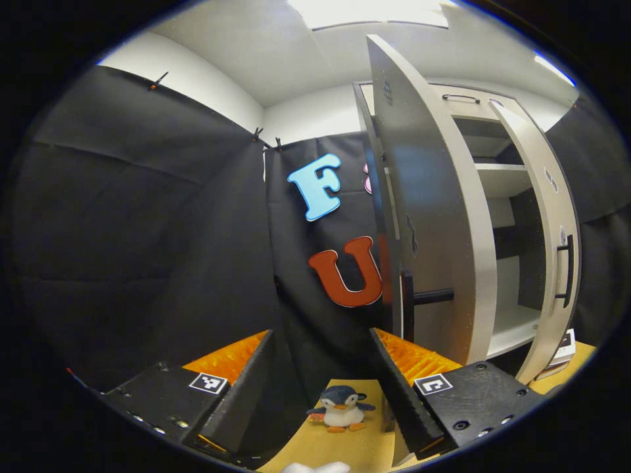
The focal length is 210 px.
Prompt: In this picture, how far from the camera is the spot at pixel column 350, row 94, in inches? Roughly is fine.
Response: I'd estimate 54 in.

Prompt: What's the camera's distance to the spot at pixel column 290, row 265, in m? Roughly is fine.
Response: 1.01 m, roughly.

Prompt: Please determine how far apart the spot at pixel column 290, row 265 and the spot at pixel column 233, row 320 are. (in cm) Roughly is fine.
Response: It comes to 41 cm.

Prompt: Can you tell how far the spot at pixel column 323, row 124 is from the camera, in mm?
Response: Close to 1376 mm.

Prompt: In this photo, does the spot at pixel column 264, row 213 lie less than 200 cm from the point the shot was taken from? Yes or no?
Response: yes

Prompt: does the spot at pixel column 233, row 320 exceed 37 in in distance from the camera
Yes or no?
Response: no

